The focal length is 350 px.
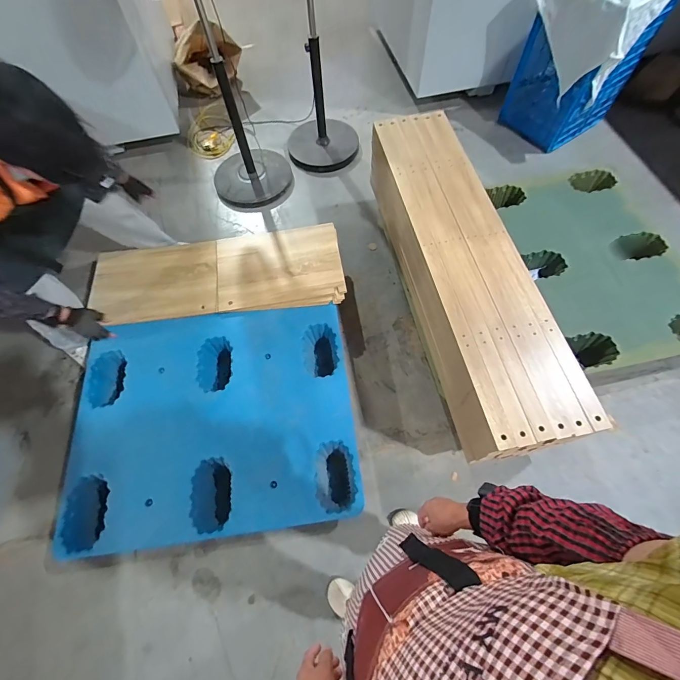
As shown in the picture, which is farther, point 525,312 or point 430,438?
point 430,438

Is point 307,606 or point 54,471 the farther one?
point 54,471

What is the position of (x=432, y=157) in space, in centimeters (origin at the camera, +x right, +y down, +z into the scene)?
(34.6, -68.1, 130.6)

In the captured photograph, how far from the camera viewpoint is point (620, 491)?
1.24m

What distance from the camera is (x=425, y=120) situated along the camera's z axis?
138.3 cm

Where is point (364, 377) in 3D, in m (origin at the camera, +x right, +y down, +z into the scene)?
(0.098, 0.151, 1.424)

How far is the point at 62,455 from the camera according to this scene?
4.482 ft

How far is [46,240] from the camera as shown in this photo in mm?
1159

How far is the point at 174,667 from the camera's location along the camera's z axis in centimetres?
106.5

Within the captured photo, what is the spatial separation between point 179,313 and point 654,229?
108.07 inches

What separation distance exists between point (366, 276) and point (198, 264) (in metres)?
0.73

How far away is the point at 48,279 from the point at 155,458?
713mm

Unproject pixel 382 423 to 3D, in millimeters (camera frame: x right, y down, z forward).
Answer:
(165, 321, 1351)

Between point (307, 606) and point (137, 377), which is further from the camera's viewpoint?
point (137, 377)

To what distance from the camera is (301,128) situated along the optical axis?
1.89m

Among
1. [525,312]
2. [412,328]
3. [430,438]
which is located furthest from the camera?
[412,328]

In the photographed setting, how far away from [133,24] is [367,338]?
1.67 meters

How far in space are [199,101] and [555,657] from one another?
266.6 cm

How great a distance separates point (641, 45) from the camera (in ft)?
4.49

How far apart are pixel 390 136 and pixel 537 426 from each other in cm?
114.2

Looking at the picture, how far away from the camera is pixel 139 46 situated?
60.46 inches

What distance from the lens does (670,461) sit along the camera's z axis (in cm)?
127.7

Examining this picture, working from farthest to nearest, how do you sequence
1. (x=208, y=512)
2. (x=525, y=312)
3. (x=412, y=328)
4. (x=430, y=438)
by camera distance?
1. (x=412, y=328)
2. (x=430, y=438)
3. (x=208, y=512)
4. (x=525, y=312)
